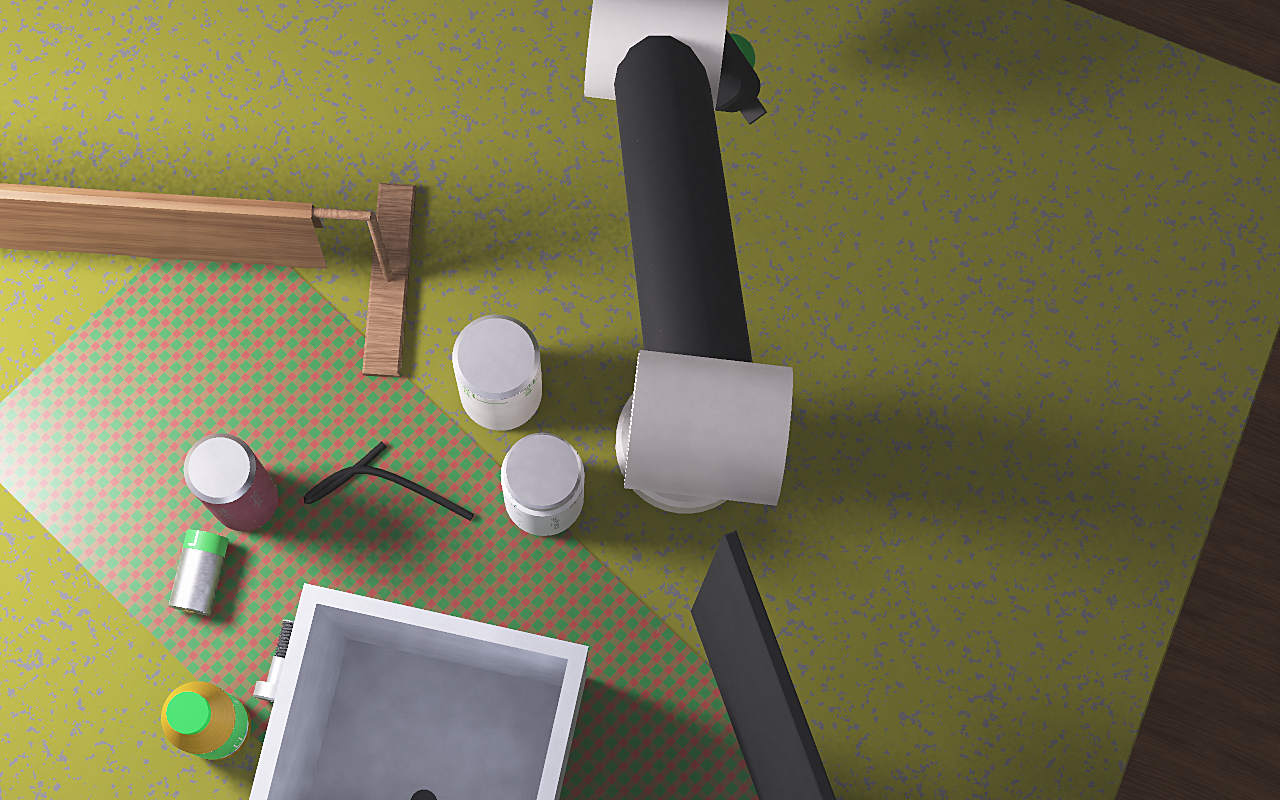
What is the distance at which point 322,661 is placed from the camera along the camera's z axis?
1605mm

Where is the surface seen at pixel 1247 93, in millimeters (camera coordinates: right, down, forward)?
(510, -257, 1848)

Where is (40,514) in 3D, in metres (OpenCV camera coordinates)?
(-0.473, 0.090, 1.739)

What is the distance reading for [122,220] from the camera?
1638mm

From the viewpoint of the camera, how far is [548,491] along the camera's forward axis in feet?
5.362

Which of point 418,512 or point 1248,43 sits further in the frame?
point 1248,43

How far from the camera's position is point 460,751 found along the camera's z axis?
1.705 metres

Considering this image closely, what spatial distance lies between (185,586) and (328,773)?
0.595 feet

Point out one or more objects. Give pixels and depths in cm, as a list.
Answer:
- can [498, 372]: 165.1 cm
- battery [198, 572]: 169.9 cm

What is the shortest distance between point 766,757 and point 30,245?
27.97 inches

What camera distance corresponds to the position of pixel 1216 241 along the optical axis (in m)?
1.819

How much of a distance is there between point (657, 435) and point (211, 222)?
1.643 feet

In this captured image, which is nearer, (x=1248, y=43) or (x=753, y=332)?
(x=753, y=332)

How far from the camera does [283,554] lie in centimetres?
173.7

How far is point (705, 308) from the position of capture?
1.342 m

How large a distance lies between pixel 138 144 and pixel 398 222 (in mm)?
227

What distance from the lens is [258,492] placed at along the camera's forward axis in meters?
1.652

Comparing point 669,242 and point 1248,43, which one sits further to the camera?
point 1248,43
